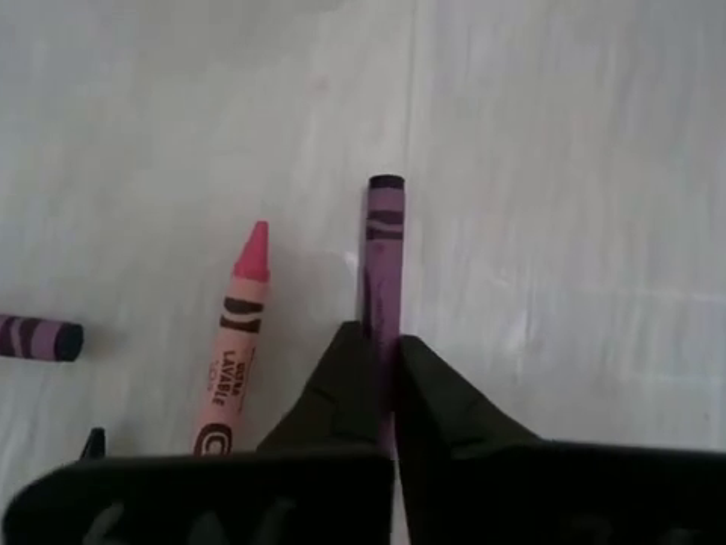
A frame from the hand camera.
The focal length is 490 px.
the spot at <589, 276> depth from viewpoint: 12.1 cm
the pink crayon at <233, 341> depth from viewpoint: 9.6 cm
the purple crayon at <384, 249> depth from viewpoint: 10.7 cm
the spot at <666, 418> depth from viewpoint: 12.1 cm
the spot at <194, 161> depth from viewpoint: 10.4 cm
the spot at <564, 177> depth from viewpoint: 12.2 cm
